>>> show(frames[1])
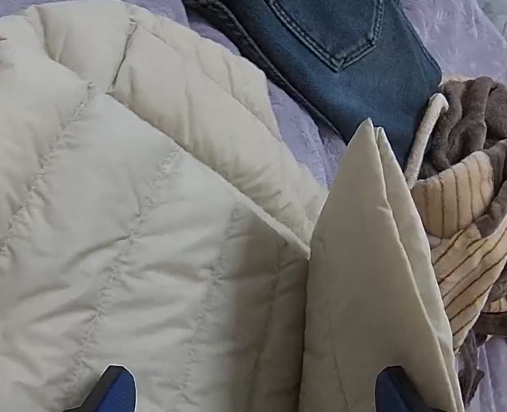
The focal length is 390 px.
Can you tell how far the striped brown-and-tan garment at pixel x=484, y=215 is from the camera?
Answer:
Approx. 15.7in
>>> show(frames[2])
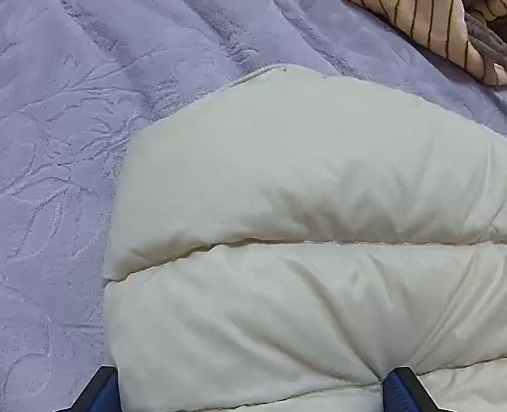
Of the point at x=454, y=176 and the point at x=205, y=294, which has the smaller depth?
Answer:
The point at x=205, y=294
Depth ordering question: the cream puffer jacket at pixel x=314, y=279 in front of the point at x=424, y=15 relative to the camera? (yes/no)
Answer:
Yes
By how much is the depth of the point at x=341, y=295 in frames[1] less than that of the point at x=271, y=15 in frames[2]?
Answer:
5.7in
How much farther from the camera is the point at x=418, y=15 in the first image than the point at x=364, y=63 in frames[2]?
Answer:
9.7in
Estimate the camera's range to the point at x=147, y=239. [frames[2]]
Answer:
Approx. 4.6in
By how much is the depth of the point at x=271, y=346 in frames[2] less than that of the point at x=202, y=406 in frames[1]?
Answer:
1.4in
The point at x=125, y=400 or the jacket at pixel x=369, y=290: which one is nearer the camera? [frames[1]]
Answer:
The point at x=125, y=400
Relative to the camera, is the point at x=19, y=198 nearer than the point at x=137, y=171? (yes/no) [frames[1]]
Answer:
Yes
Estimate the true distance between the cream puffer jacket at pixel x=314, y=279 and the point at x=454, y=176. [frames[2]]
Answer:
Approx. 2.6in
